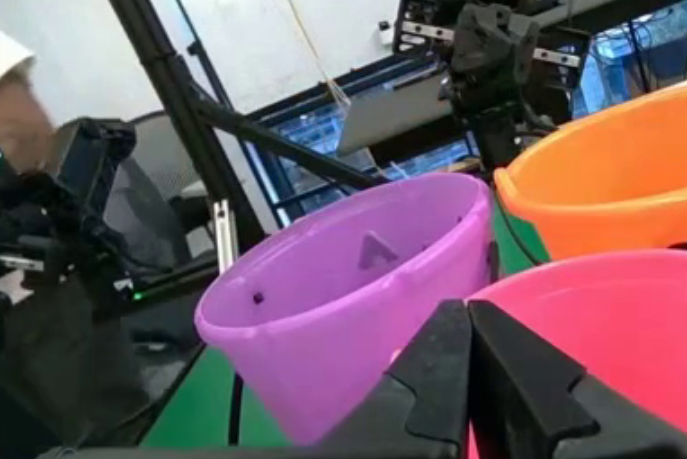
Which way in the image, up or down, should the robot move the orange bucket at pixel (686, 171) to put it at the pink bucket at pixel (686, 328)? Return JSON.
Answer: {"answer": "down"}
State whether the gripper appears to the left or right of the pink bucket at pixel (686, 328) in the photo. Return JSON.
Answer: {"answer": "left"}
Which side should the orange bucket at pixel (686, 171) be moved toward, right or left in this photo, to come in line with the gripper? Return JSON.
Answer: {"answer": "left"}
